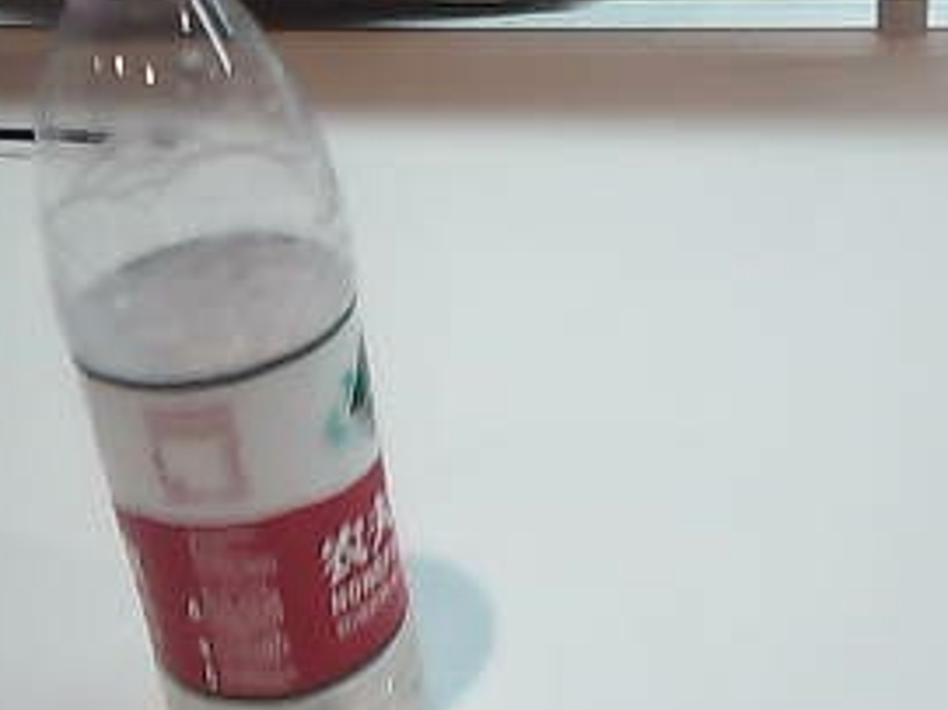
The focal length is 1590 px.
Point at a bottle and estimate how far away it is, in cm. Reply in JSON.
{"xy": [225, 351], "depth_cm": 32.1}
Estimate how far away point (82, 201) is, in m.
0.32
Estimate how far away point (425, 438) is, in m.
0.51
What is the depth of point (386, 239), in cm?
63.2
